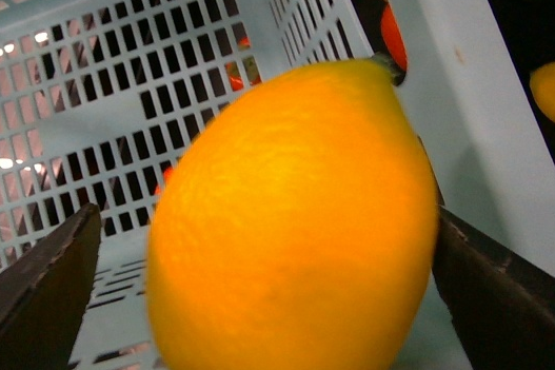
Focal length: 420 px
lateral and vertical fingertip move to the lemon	0.5 centimetres right and 1.8 centimetres up.
